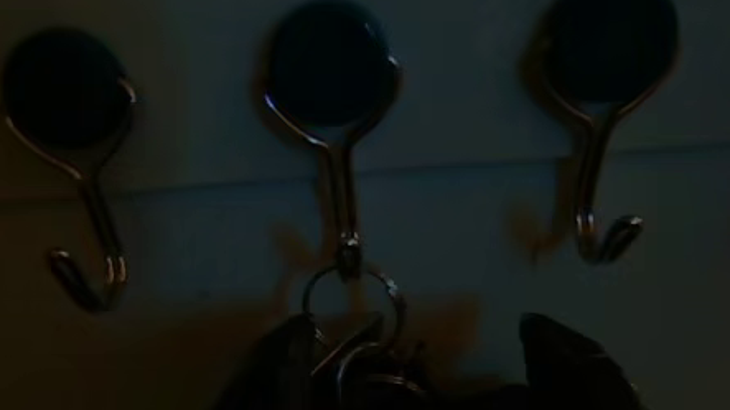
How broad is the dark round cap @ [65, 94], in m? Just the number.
0.019
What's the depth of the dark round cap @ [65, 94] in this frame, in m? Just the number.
0.104
